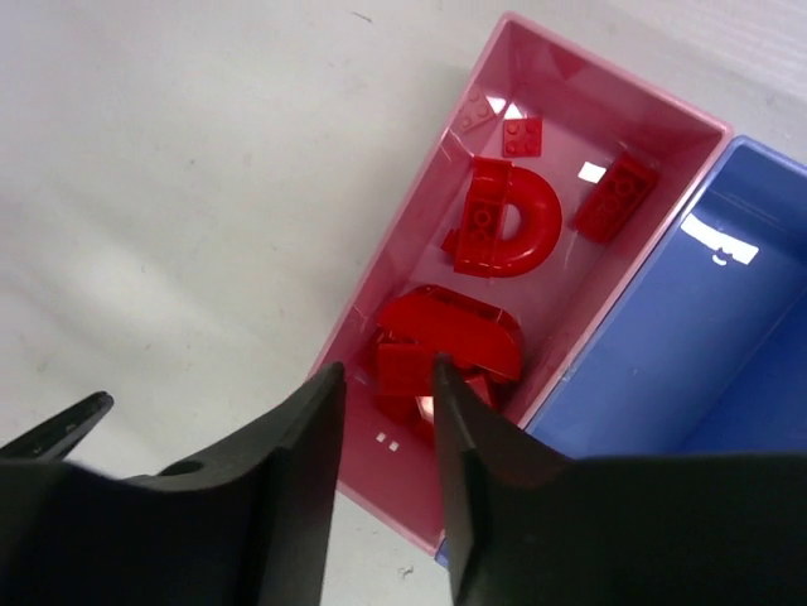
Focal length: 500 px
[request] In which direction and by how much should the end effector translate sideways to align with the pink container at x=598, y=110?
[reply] Right by 7.3 cm
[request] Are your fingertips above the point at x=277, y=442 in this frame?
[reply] Yes
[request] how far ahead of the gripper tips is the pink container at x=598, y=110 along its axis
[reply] 8.3 cm
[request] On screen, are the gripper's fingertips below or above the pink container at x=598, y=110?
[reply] Below
